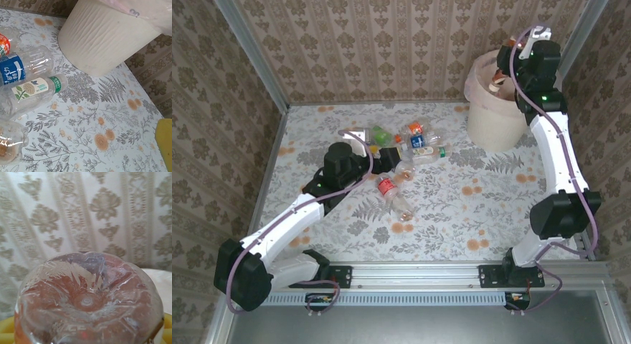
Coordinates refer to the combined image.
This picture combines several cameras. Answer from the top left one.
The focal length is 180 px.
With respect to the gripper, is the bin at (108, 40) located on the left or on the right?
right
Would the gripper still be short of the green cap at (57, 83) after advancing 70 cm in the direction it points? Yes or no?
No
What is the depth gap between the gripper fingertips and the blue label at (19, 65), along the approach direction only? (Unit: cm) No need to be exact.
About 24 cm along the axis.
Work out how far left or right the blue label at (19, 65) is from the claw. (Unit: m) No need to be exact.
About 0.09 m left, I think.
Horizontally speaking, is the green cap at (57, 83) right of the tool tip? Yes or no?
No
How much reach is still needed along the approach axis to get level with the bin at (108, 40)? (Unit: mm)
I'd say 363 mm.
